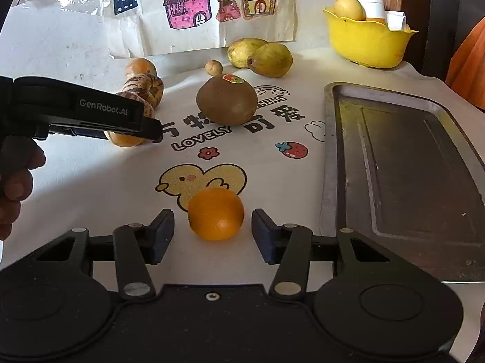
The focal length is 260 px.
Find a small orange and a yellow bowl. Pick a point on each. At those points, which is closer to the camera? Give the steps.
Small orange: pixel (216, 210), depth ~ 15.0 cm
Yellow bowl: pixel (367, 42), depth ~ 38.0 cm
Compare the depths: 15.0 < 38.0
Closer to the camera: small orange
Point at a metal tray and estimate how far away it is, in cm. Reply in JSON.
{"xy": [405, 174], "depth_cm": 19.3}
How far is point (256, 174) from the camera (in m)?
0.212
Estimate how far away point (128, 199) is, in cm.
19.5
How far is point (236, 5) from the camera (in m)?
0.390
